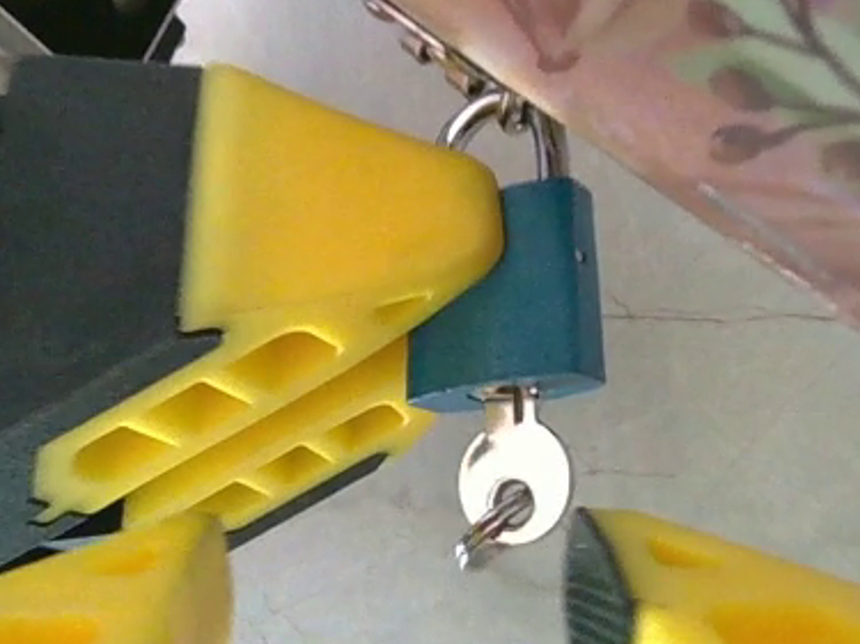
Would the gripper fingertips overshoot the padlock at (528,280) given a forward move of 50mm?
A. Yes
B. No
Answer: A
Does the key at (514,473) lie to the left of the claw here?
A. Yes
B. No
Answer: B
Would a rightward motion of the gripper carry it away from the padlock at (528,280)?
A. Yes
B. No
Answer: B
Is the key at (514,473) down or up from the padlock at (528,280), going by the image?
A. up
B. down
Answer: B
